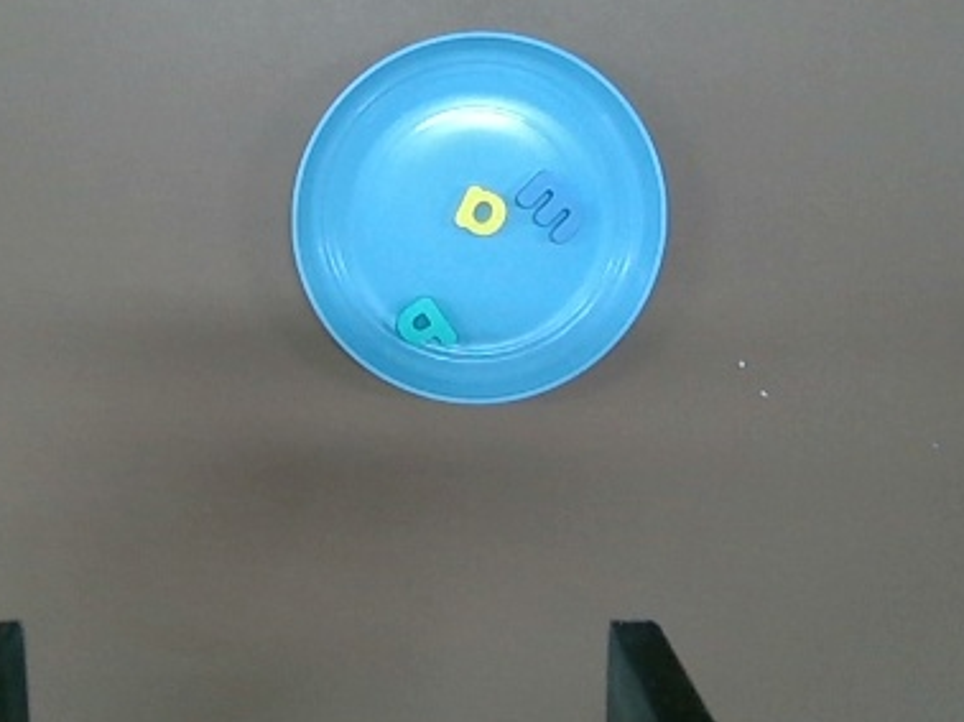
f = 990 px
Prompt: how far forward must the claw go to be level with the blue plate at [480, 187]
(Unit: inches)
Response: Estimated 15.0 in.

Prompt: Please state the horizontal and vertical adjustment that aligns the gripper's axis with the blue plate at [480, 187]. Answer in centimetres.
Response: Shift 6.3 cm right and 7.3 cm up.

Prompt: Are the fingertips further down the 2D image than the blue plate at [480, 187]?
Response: Yes.

